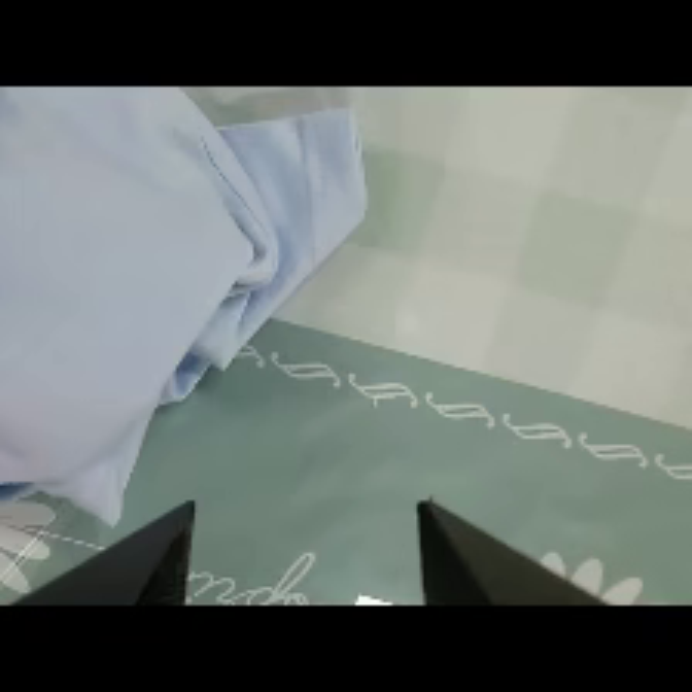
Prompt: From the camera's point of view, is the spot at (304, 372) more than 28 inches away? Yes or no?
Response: No.

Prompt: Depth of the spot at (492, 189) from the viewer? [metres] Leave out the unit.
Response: 0.29

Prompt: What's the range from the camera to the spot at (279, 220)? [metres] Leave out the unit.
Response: 0.30

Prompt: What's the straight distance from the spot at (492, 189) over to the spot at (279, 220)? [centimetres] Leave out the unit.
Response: 9

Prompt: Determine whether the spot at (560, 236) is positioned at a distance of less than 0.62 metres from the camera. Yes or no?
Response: Yes.

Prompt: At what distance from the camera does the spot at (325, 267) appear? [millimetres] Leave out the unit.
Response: 302

